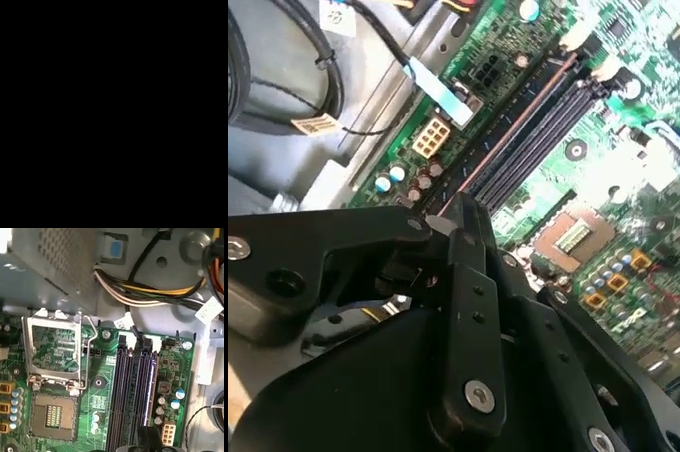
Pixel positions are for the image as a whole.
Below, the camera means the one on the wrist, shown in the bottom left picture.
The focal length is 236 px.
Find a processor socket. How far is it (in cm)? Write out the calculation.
Position in the image: (53, 414)
Edge pixels: (31, 414), (76, 419)
Size in pixels = √((76 − 31)² + (419 − 414)²) = 45 px
Actual size ≈ 4.1 cm
Depth = focal length × actual size ÷ size in pixels = 236 × 4.1 ÷ 45 = 21.5 cm
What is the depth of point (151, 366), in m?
0.202
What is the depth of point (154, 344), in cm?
19.2
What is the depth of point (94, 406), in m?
0.215
